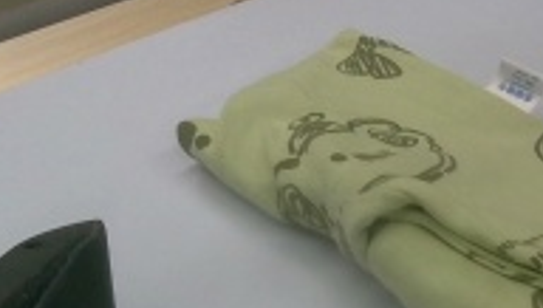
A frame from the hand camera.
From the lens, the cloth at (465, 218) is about 18.0 cm away.
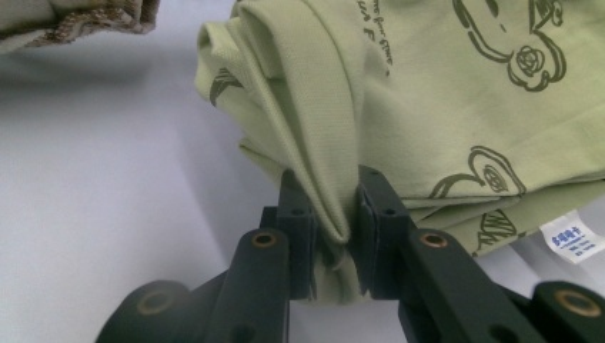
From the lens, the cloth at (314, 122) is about 8.5 cm away.
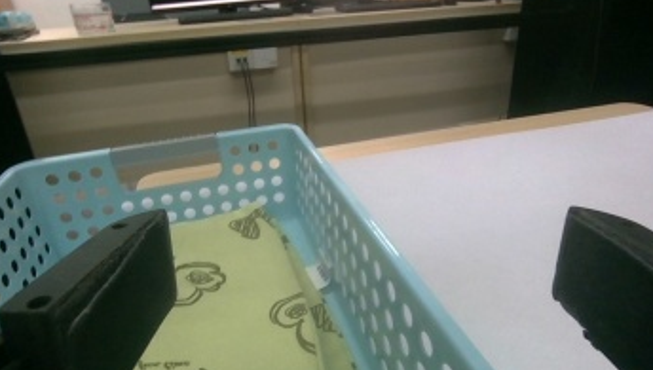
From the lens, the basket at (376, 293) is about 19.0 cm away.
